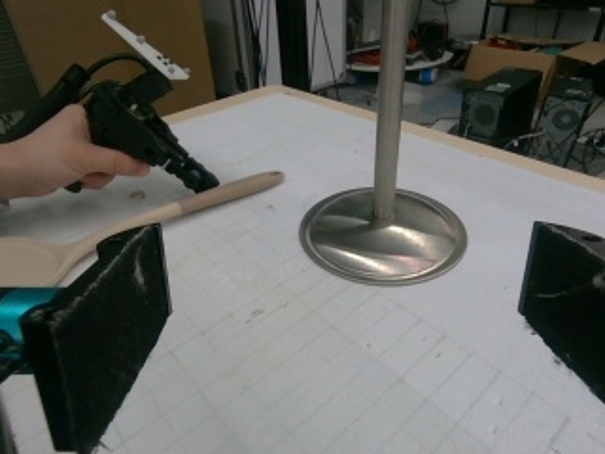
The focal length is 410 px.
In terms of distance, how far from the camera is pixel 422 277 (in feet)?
1.04

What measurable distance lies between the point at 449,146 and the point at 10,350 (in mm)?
519

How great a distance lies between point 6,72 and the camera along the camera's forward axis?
85.64 inches

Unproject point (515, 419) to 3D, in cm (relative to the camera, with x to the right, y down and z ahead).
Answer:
(11.6, 10.5, 22.4)

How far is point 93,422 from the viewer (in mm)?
66

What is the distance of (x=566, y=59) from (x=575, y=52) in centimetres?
18.0

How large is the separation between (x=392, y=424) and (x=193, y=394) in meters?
0.12

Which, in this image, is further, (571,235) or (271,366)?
(271,366)

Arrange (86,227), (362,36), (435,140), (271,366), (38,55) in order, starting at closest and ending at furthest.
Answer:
(271,366), (86,227), (435,140), (38,55), (362,36)

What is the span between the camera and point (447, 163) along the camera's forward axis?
0.48m

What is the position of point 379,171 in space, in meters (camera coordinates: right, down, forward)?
(0.063, -0.046, 0.338)

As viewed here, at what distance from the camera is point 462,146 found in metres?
0.51

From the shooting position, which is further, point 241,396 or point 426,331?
point 426,331

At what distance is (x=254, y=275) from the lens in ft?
1.10

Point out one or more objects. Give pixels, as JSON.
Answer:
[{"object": "spatula", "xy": [93, 239]}]

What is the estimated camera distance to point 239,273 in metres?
0.34

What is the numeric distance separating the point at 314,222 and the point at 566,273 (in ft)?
1.00

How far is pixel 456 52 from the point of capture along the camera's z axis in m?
3.12
